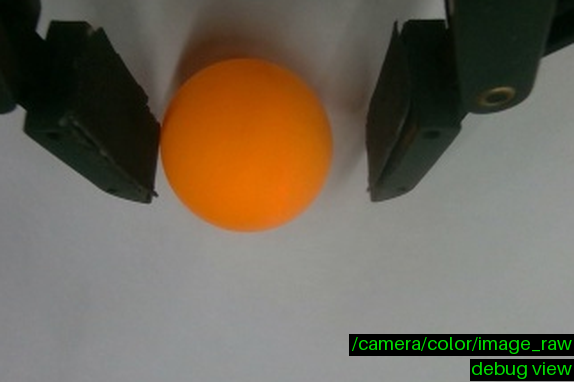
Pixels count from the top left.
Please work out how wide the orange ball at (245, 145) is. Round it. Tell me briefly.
4 cm, roughly.
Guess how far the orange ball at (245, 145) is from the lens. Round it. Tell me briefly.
Maybe 8 cm.
